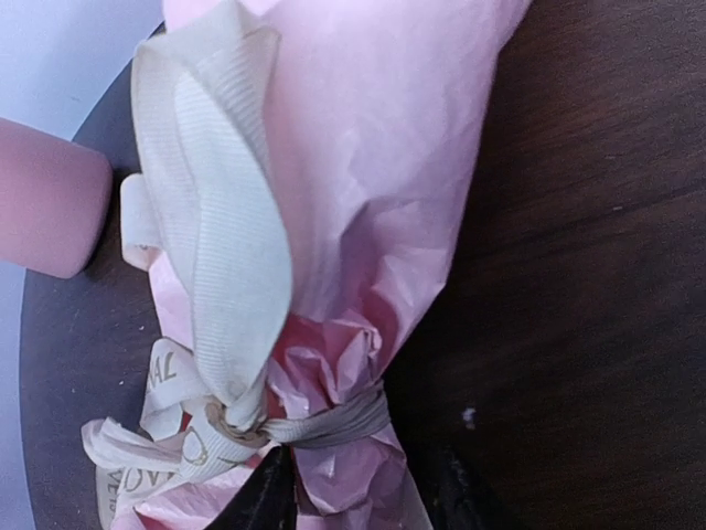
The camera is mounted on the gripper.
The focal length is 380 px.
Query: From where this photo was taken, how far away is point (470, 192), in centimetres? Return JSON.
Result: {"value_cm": 11.6}
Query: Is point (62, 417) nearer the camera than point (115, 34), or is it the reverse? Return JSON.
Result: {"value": "point (62, 417)"}
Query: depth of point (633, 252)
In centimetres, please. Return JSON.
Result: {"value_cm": 8.6}
